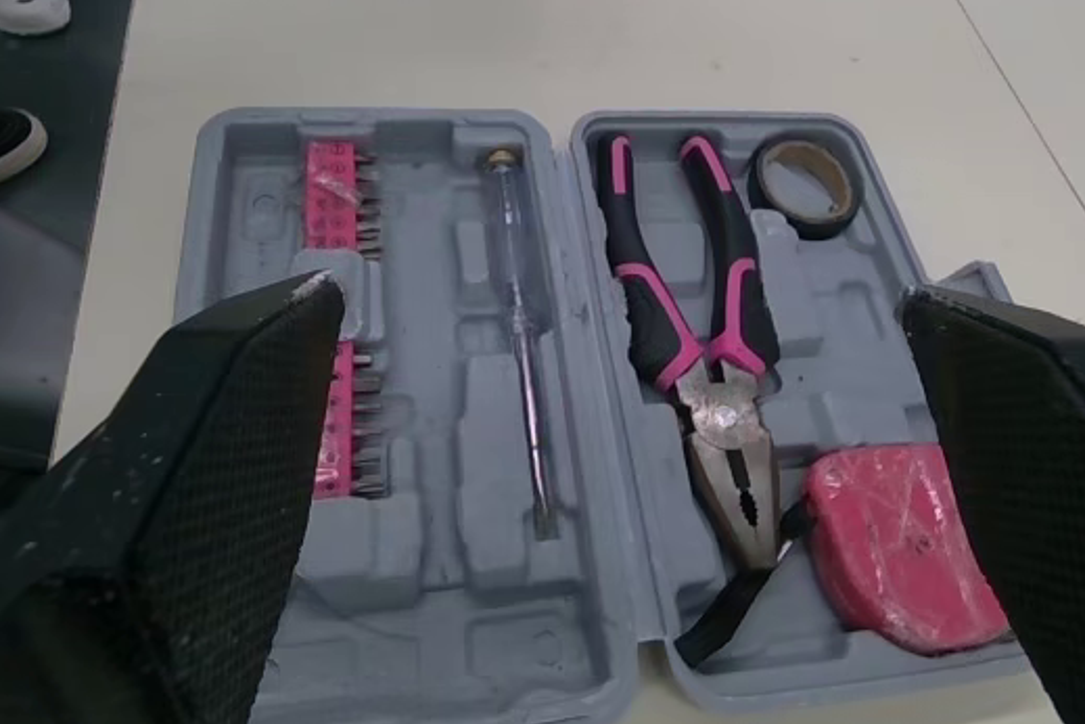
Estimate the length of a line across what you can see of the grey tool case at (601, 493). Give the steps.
Physical size ≈ 17.0 cm
Edges: (553, 150), (631, 701)
Size in pixels = √((631 − 553)² + (701 − 150)²) = 556 px
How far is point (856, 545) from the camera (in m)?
0.225
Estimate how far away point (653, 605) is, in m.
0.211
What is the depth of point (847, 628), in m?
0.227
